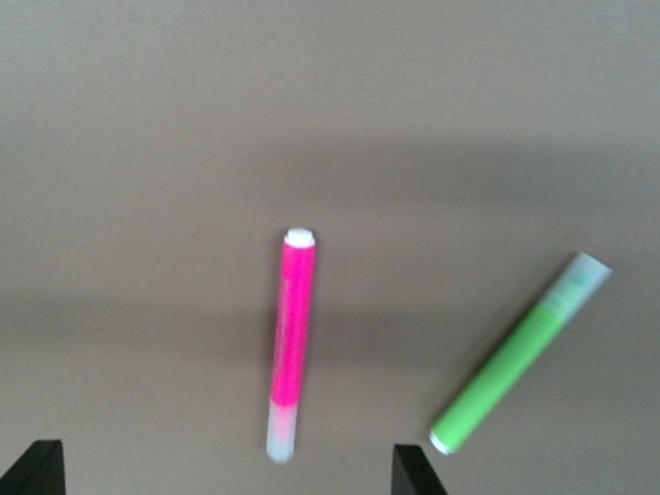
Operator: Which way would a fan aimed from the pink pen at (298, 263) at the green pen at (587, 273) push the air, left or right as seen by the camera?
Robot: right
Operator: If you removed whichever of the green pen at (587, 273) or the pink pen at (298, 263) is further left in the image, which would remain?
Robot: the green pen
